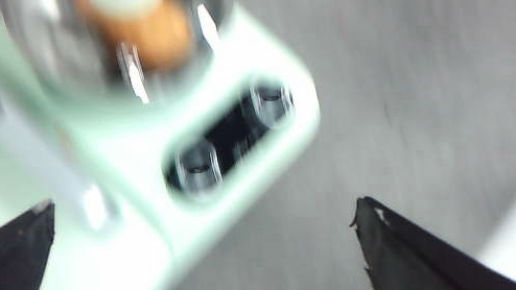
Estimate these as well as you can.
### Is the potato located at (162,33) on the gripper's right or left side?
left

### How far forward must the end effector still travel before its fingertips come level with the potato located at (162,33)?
8.5 inches

